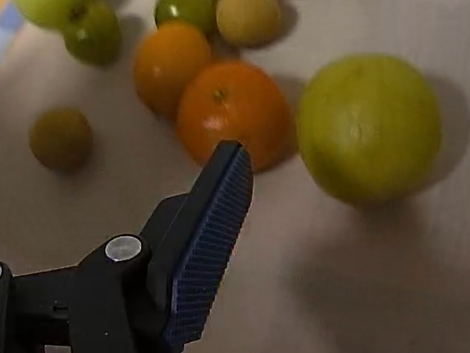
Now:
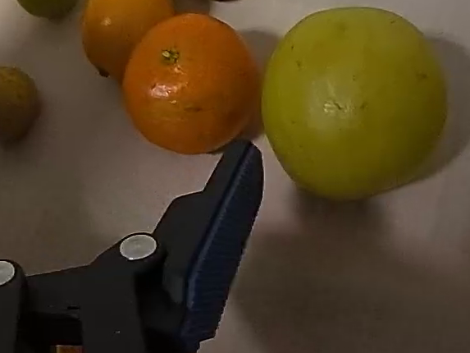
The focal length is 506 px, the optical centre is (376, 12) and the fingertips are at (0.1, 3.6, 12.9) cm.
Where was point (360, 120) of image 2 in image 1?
[377, 140]
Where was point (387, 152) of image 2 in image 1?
[397, 167]
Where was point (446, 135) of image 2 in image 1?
[440, 156]
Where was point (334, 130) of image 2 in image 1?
[357, 149]
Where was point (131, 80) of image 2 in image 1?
[186, 116]
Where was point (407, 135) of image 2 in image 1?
[411, 154]
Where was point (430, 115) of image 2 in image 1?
[429, 139]
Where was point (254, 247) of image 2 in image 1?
[290, 249]
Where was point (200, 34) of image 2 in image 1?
[242, 78]
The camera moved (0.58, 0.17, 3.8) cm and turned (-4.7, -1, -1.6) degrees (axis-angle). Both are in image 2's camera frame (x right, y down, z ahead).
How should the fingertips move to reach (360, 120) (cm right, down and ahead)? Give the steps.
Match in image 1: (377, 140)
Lens distortion: small
Without the rotation = (377, 140) rotated by (4.7, 1, 1.6) degrees = (383, 97)
Disparity in x = 383 - 360 = 23 px
Pixels from centre = 383 - 376 = 7 px
Depth = (focal length · move right - pixels from centre · move ahead) / disparity = (506 · 0.58 - 7 · 3.8) / 23 = (293.48 - 26.6) / 23 = 266.88 / 23 = 11.6 cm
Right of the camera = (x - centre x) · depth / focal length = (360 - 376) · 11.6 / 506 = -0.4 cm
Down from the camera = (y - centre y) · depth / focal length = (120 - 12) · 11.6 / 506 = 2.5 cm
From the fingertips = (right, down, depth) - fingertips = (-0.4, 2.5, 11.6) - (0.1, 3.6, 12.9) = (-0.5, -1.1, -1.3) cm
Would the fingertips close on that exact spot? maybe
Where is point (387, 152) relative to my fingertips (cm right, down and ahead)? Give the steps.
Match in image 1: (397, 167)
Lens distortion: too large to triangulate
Depth ≈ 11.7 cm
Right of the camera = (x - centre x) · depth / focal length = (387 - 376) · 11.7 / 506 = 0.3 cm
Down from the camera = (y - centre y) · depth / focal length = (152 - 12) · 11.7 / 506 = 3.2 cm
From the fingertips = (right, down, depth) - fingertips = (0.3, 3.2, 11.7) - (0.1, 3.6, 12.9) = (0.2, -0.4, -1.2) cm
Would the fingertips close on that exact spot? yes
